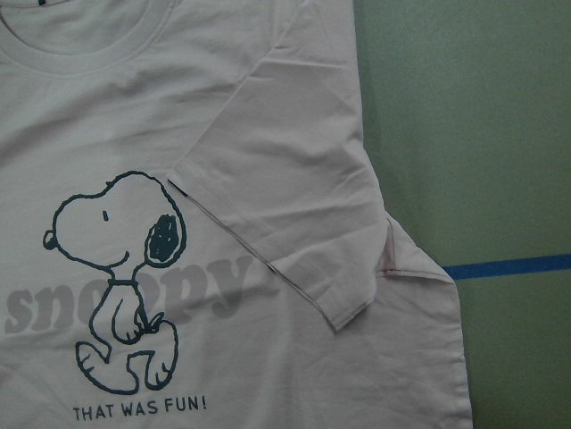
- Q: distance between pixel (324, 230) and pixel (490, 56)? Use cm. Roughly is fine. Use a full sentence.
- The direct distance between pixel (324, 230) and pixel (490, 56) works out to 17 centimetres.
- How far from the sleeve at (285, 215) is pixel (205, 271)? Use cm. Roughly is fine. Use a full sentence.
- The estimated distance from the sleeve at (285, 215) to pixel (205, 271) is 7 centimetres.
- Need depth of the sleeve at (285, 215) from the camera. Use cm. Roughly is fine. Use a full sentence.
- The distance from the camera to the sleeve at (285, 215) is 30 centimetres.
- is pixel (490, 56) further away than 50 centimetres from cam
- No
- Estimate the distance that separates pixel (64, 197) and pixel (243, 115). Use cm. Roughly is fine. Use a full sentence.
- distance from pixel (64, 197) to pixel (243, 115) is roughly 16 centimetres
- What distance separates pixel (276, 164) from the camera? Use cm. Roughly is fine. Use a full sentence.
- The camera is separated from pixel (276, 164) by 31 centimetres.
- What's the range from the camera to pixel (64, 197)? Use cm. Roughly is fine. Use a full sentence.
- In camera coordinates, pixel (64, 197) has a depth of 33 centimetres.
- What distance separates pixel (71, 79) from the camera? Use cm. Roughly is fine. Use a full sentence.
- From the viewpoint of this photo, pixel (71, 79) is 34 centimetres away.
